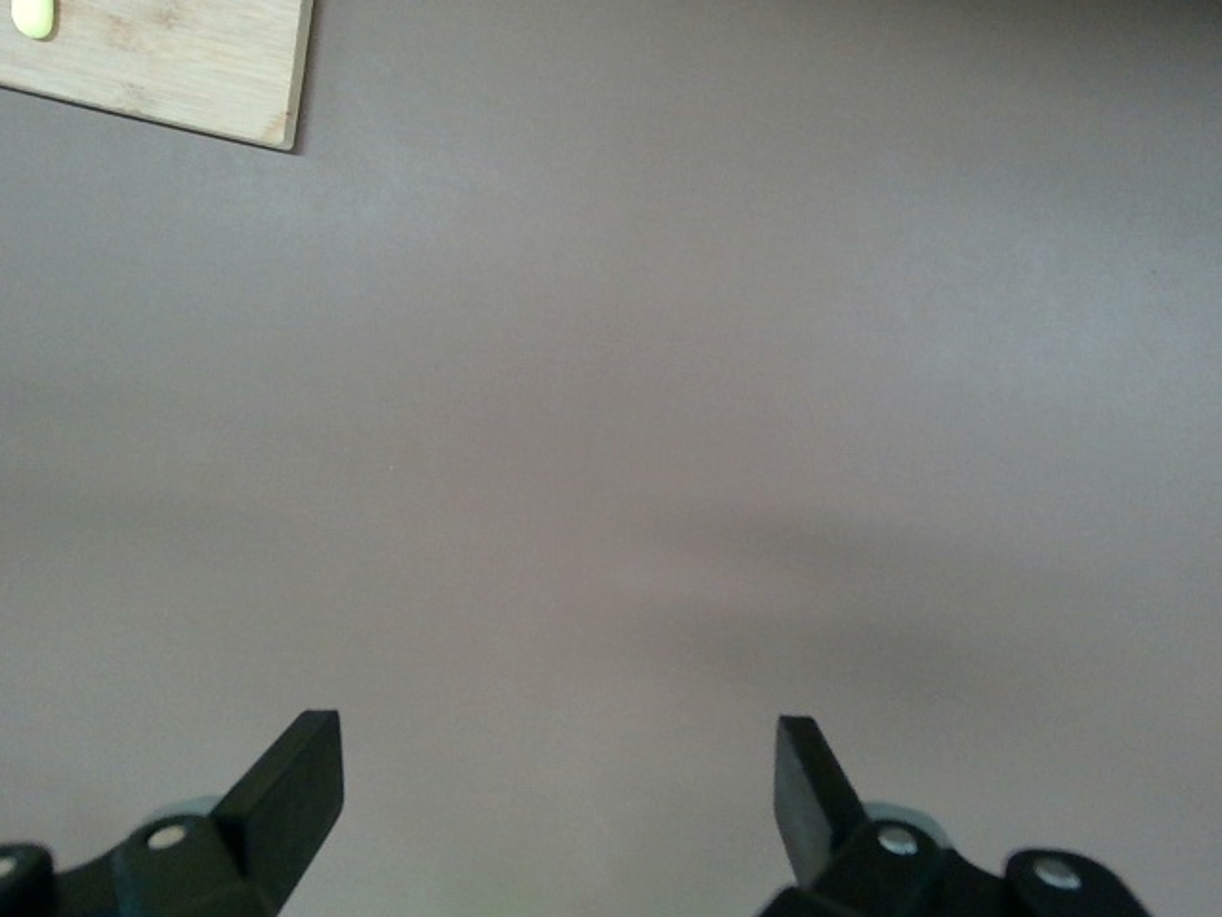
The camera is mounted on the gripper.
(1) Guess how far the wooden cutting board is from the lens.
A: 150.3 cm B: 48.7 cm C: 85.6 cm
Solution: B
